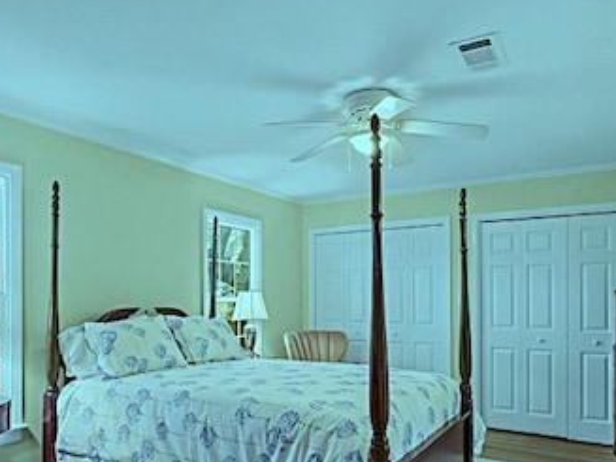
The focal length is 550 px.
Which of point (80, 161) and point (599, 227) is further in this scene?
point (599, 227)

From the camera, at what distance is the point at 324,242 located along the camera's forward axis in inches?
265

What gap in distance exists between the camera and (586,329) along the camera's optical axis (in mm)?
5186

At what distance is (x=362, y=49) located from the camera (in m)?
2.85

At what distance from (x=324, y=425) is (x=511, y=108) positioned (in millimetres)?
2441

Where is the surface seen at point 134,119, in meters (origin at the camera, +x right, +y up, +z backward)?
(-1.20, 0.75, -3.83)

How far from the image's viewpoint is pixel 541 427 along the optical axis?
5.26 meters

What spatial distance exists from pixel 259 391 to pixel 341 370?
105 centimetres

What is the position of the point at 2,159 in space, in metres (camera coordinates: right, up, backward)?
(-1.96, 0.45, -3.51)

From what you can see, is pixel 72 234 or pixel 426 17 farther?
pixel 72 234

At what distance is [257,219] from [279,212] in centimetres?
52

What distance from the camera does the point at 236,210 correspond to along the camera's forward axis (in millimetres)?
5667

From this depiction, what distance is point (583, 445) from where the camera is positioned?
4.97 m

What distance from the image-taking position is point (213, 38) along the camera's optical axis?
270 centimetres

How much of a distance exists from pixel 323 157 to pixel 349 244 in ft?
6.49

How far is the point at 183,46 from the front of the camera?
2.76 metres

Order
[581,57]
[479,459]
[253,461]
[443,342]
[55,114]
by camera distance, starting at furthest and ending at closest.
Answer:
[443,342], [479,459], [55,114], [581,57], [253,461]

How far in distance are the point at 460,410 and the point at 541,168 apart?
280cm

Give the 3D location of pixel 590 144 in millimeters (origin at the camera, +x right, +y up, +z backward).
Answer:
(2223, 660, -4584)

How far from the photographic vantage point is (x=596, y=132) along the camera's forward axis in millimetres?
4288

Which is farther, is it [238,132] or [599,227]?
[599,227]

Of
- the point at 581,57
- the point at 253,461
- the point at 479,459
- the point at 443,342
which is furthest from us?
the point at 443,342

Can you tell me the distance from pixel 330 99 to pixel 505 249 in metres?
2.99
